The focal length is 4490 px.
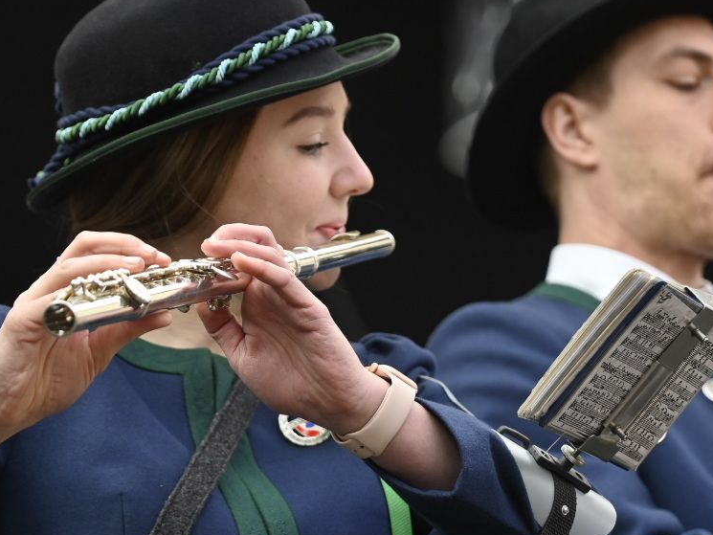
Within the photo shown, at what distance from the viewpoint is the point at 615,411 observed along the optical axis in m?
4.84

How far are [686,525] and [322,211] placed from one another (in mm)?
1539

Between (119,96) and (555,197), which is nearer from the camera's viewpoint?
(119,96)

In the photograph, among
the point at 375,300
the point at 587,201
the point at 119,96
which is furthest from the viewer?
the point at 375,300

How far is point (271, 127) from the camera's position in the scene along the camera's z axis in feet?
17.0

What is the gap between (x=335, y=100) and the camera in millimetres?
5306

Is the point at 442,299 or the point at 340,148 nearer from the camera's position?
the point at 340,148

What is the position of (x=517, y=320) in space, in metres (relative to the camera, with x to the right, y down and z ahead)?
(0.25, 0.08, 6.97)

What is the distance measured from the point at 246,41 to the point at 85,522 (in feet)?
2.28

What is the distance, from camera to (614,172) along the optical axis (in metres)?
7.39

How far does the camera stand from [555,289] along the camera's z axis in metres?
7.24

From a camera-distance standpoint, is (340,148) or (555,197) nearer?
(340,148)

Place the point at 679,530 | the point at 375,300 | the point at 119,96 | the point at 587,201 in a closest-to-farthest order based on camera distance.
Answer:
the point at 119,96, the point at 679,530, the point at 587,201, the point at 375,300

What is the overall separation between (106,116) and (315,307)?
604 millimetres

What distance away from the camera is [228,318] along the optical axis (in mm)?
4703

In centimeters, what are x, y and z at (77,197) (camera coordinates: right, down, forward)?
(-33, -8, 526)

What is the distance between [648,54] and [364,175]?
2.28 m

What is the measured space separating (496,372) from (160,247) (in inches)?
64.5

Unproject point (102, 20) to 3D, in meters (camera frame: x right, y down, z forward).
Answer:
(-0.29, -0.29, 5.20)

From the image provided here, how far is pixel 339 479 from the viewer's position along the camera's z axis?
16.5 feet

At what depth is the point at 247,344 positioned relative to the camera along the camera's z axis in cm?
465

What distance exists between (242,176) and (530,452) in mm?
531

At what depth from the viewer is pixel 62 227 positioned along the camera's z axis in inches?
215
